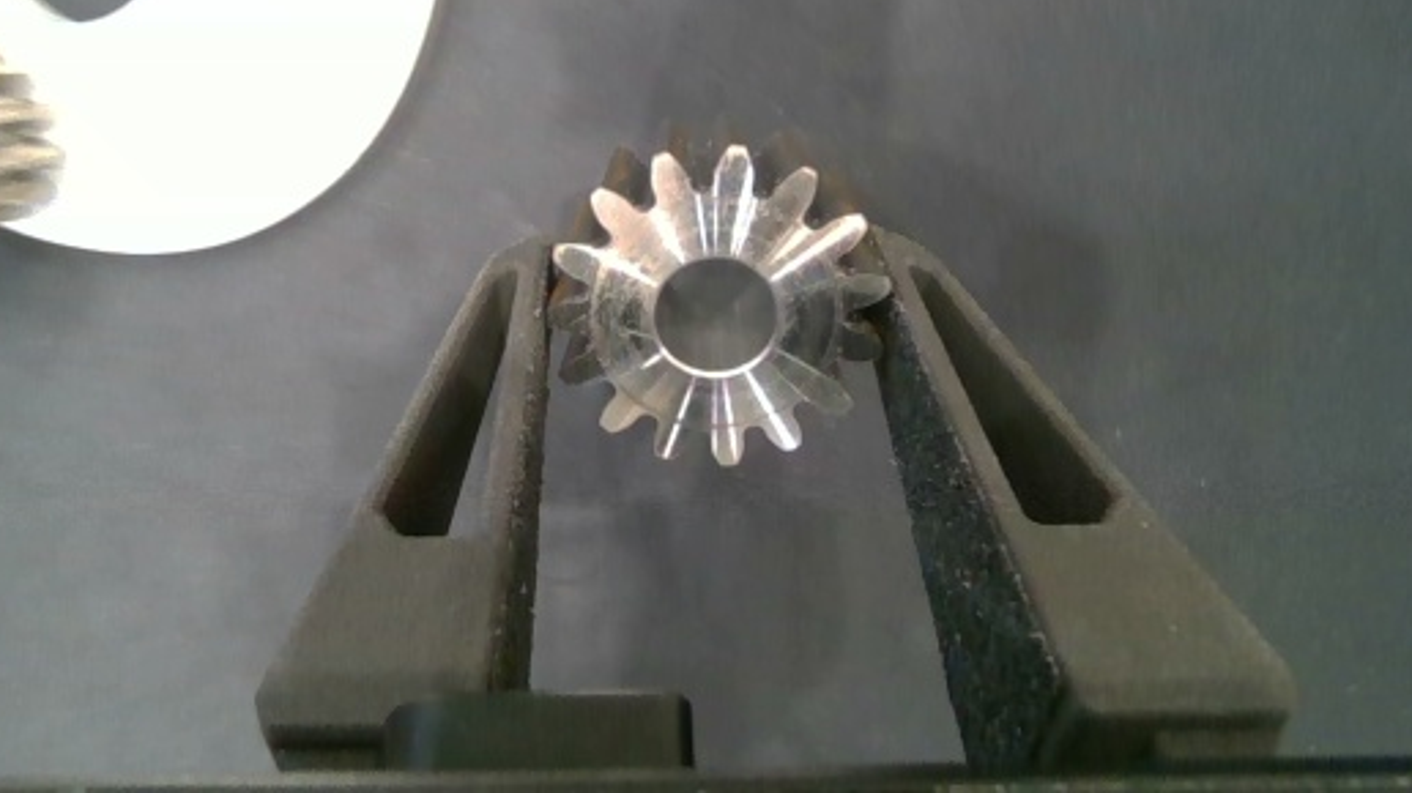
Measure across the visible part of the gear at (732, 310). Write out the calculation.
Physical size ≈ 3.8 cm
Endpoints: (554, 252), (845, 348)
Apparent size = sqrt((845 - 554)^2 + (348 - 252)^2) = 306 px
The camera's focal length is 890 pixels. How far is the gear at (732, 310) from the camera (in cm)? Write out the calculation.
Distance from the camera = focal length * physical size / apparent size = 890 * 3.8 / 306 = 11.1 cm
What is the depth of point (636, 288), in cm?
10.8
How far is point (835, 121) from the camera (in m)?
0.163
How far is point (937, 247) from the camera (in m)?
0.167
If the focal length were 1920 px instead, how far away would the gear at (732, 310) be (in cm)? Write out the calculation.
Distance from the camera = focal length * physical size / apparent size = 1920 * 3.8 / 306 = 23.8 cm
